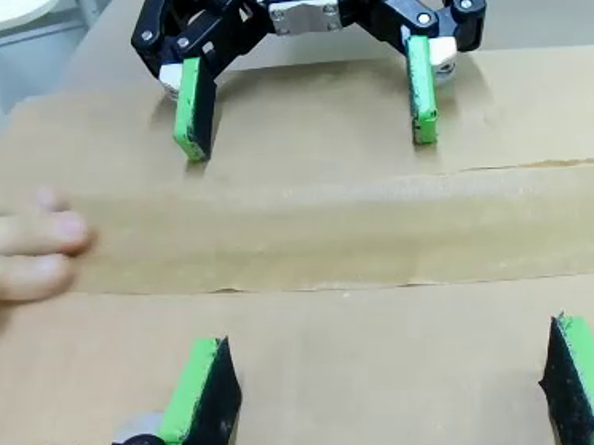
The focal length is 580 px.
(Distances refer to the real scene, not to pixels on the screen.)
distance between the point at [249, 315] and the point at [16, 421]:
8.3 centimeters
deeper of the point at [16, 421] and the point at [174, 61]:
the point at [174, 61]
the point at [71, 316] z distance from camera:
18.9 centimeters
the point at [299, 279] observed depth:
18.6 centimeters
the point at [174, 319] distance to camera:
18.3 centimeters
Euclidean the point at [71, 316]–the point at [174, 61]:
11.5 centimeters
